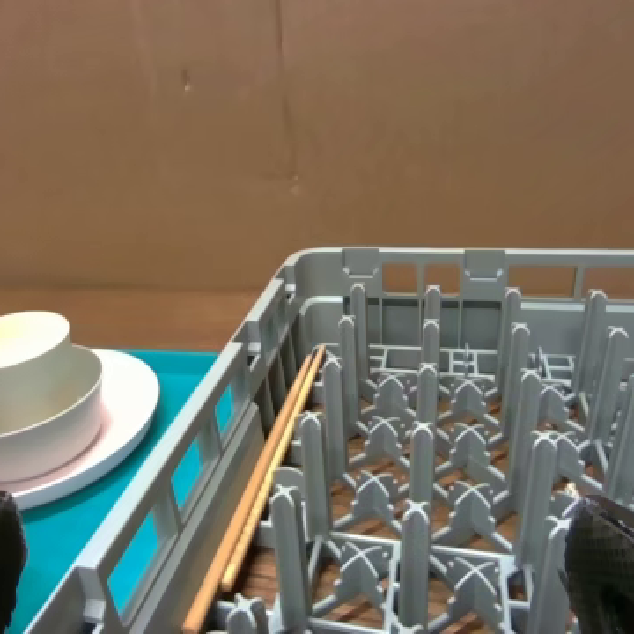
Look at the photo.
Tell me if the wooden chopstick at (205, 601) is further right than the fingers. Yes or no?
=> no
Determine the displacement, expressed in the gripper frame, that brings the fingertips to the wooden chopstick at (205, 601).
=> left 1.6 inches, down 6.1 inches, forward 4.3 inches
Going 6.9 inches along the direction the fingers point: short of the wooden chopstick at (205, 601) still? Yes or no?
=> no
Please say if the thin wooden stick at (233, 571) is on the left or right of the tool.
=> left
